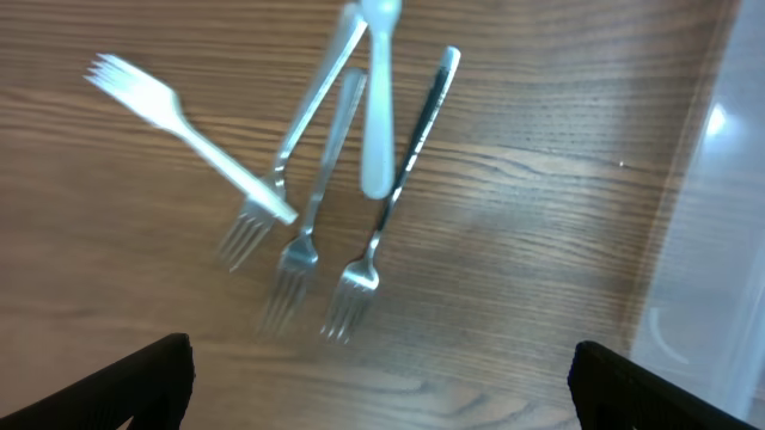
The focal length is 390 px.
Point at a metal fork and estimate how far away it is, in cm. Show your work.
Pixel: (360, 280)
Edges: (333, 340), (460, 51)
Span in pixels = √((460 - 333)² + (340 - 51)²) = 316 px
Actual span ≈ 20.9 cm
Distance = focal length · actual span / span in pixels = 390 · 20.9 / 316 = 25.8 cm
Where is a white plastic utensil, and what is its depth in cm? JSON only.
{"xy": [380, 118], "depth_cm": 25.2}
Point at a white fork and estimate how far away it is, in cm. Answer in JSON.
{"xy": [126, 83], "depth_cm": 28.1}
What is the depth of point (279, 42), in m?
0.259
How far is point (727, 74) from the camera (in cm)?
21.8
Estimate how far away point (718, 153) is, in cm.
22.2
